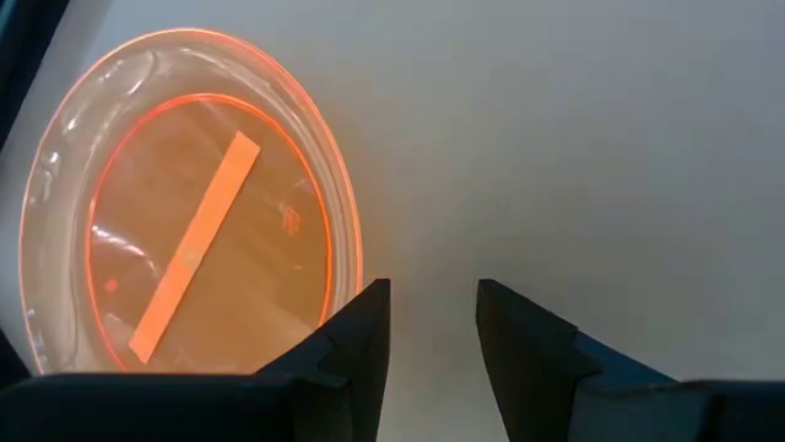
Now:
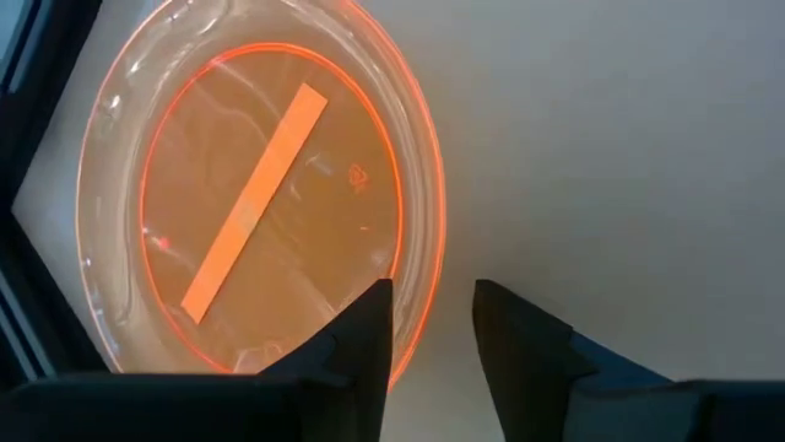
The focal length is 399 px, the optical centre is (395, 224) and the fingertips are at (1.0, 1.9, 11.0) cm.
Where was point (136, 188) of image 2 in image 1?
[81, 238]
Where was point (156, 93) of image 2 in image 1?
[94, 149]
